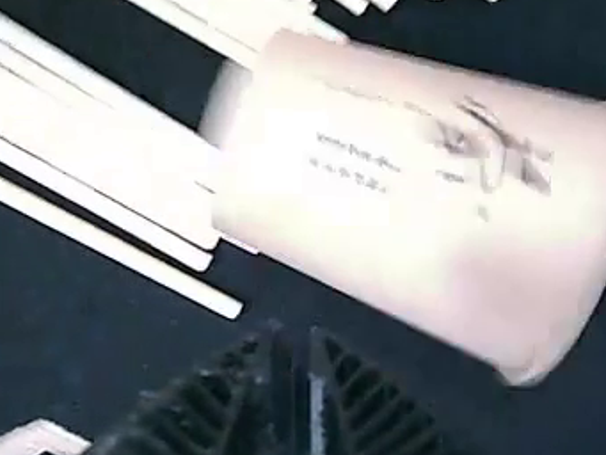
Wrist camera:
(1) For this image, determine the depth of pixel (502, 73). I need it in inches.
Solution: Looks like 8.9 in.
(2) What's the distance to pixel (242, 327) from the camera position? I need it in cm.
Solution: Close to 24.6 cm.
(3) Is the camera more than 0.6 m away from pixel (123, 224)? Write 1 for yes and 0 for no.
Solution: 0
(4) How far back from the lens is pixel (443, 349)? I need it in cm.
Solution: 24.9 cm or so.
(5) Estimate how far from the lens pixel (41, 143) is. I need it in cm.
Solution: That's 22.9 cm.
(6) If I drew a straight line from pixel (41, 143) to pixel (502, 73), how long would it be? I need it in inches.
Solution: About 5.1 in apart.
